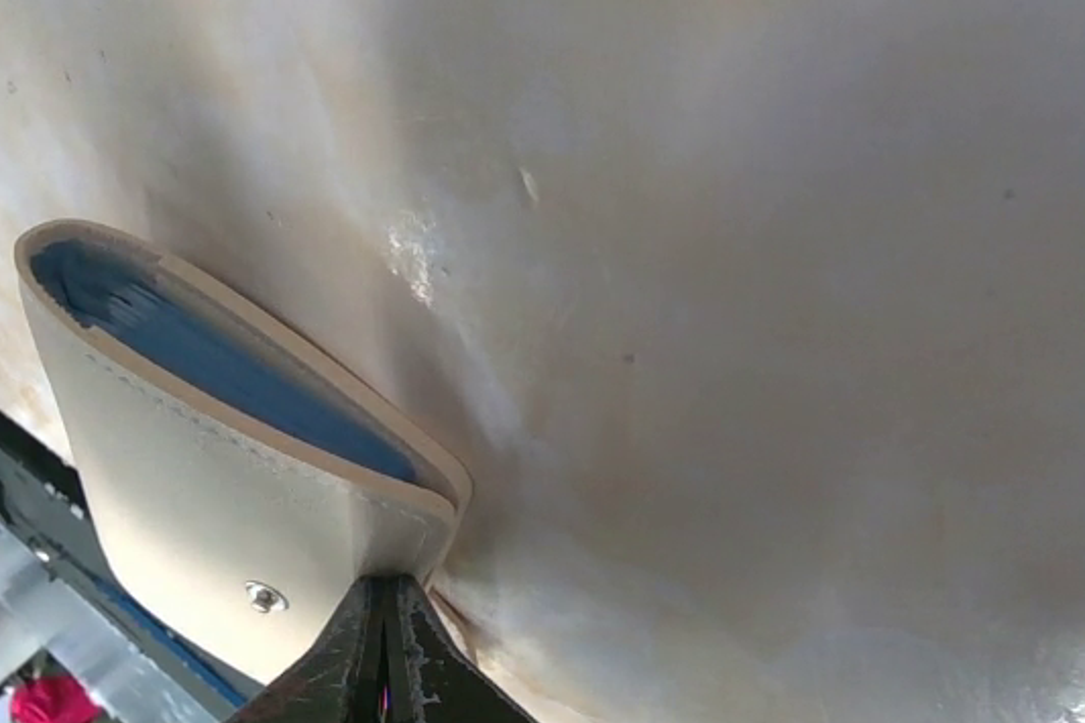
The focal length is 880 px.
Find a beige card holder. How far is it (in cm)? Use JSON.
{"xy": [229, 506], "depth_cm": 14.1}
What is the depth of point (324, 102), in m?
0.093
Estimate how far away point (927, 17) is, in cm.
5.2
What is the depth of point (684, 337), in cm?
8.0
